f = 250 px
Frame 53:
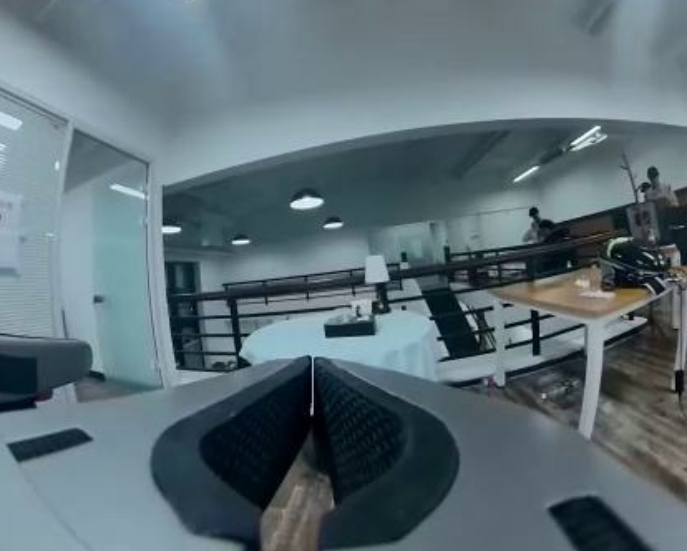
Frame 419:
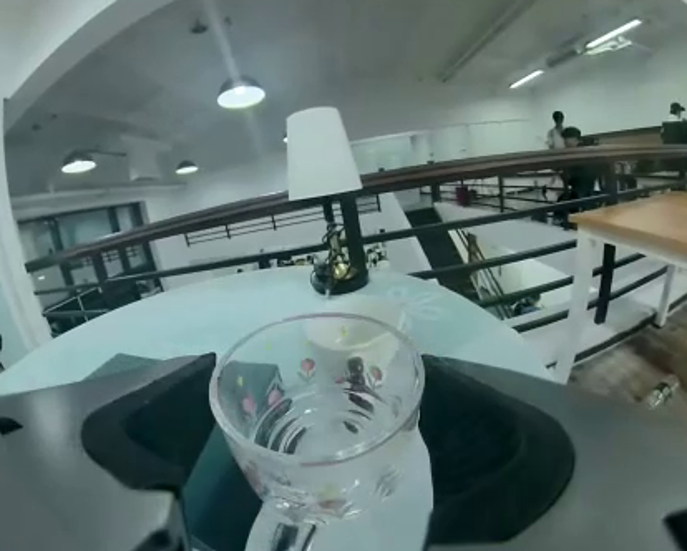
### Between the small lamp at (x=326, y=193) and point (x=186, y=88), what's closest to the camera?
The small lamp at (x=326, y=193)

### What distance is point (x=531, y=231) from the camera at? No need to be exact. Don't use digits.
Three hundred centimetres

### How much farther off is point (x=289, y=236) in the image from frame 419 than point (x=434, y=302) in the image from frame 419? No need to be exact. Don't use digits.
Five hundred fifty-nine centimetres

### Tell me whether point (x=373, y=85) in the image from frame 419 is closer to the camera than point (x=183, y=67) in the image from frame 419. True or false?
False

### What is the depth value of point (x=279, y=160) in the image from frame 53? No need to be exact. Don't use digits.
Two hundred eight centimetres

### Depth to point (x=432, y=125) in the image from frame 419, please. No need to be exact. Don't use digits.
Five hundred seventeen centimetres

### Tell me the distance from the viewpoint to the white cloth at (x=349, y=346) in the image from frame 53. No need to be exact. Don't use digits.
One hundred seven centimetres

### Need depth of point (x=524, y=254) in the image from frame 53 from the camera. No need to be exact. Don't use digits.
One hundred eighty-nine centimetres

